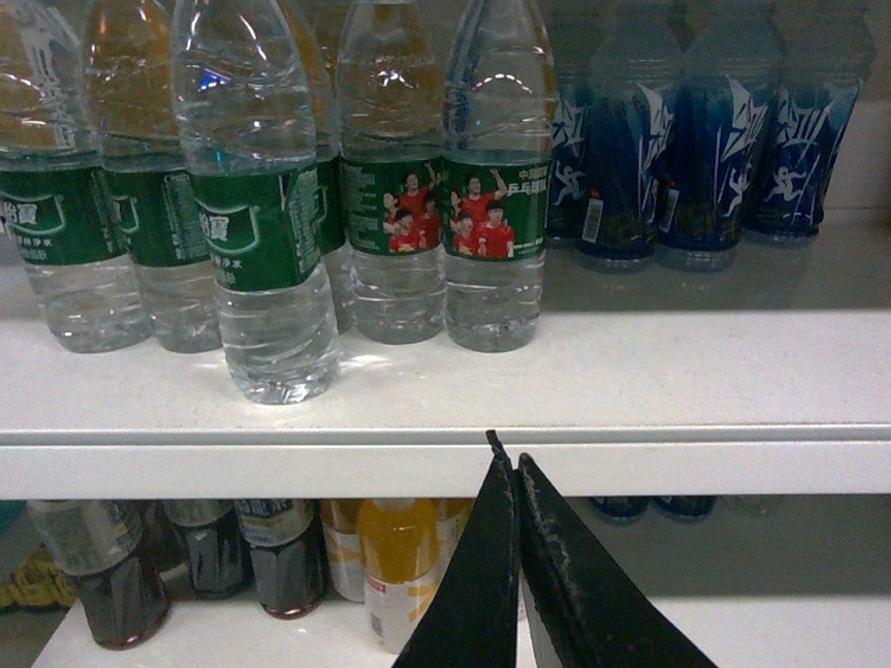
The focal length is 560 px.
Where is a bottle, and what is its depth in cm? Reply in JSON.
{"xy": [503, 82], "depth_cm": 28.5}
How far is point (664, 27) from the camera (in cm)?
41.0
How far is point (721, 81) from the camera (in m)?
0.41
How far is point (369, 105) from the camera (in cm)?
29.9
